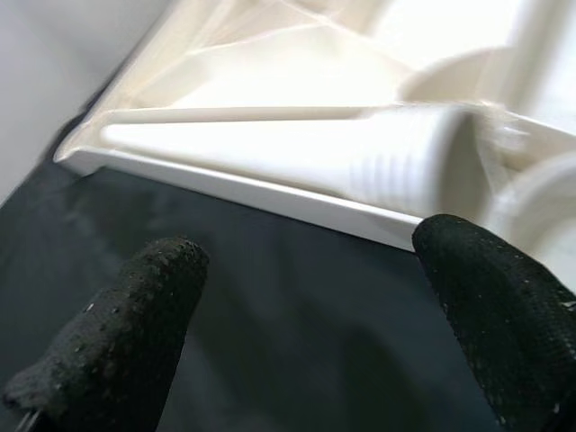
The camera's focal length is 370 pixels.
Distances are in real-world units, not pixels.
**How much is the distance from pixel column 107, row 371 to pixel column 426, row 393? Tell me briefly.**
4 in or so.

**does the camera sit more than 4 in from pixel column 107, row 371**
no

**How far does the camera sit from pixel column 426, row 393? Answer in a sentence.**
The depth is 5 in.

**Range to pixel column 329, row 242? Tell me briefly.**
About 7 in.

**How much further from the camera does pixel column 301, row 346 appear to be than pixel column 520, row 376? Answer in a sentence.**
Depth difference is 4 in.

